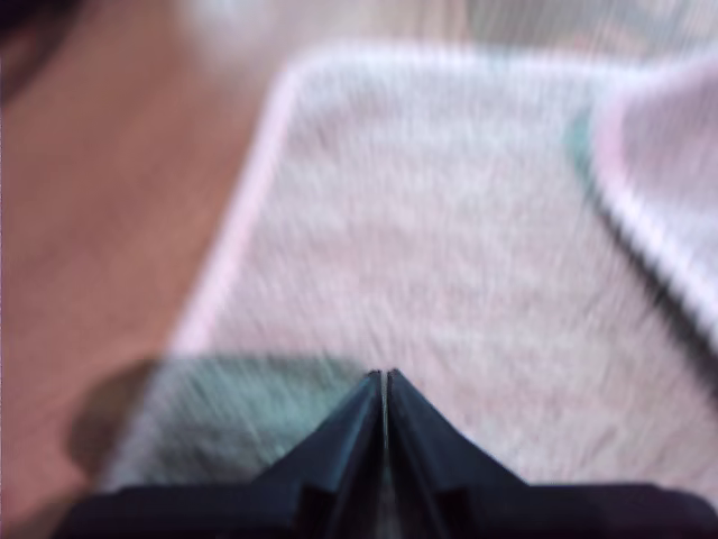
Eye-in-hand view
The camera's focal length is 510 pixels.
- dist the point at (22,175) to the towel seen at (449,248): 6 in
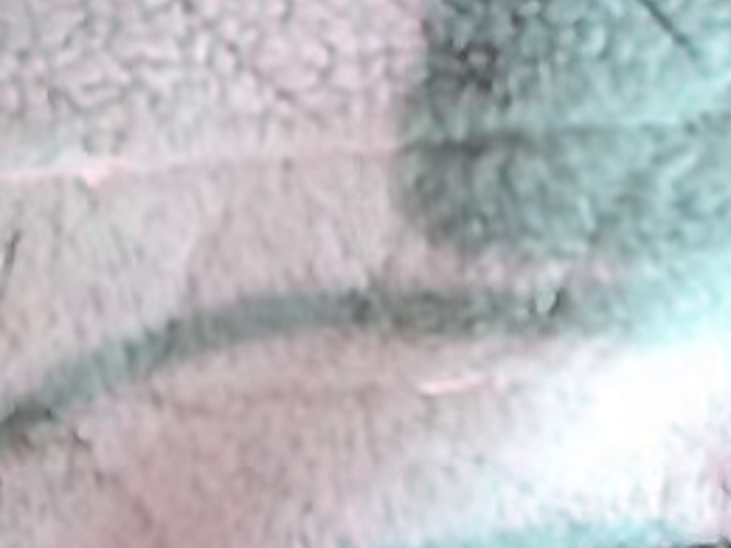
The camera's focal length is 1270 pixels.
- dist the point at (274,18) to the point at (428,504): 2 in
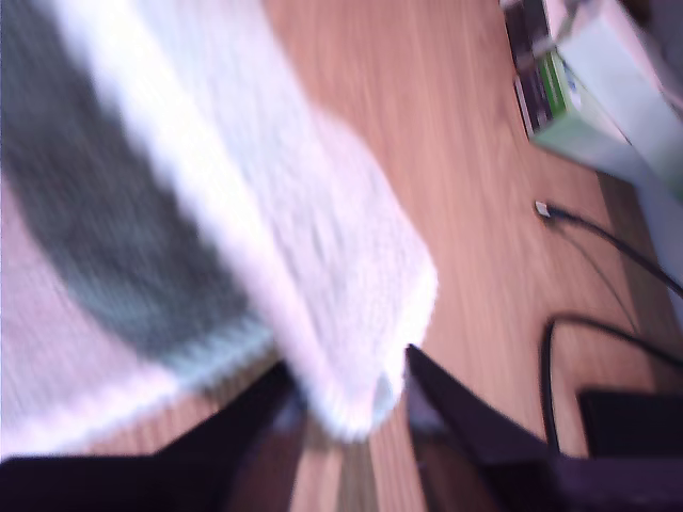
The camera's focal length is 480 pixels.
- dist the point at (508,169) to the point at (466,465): 9 in
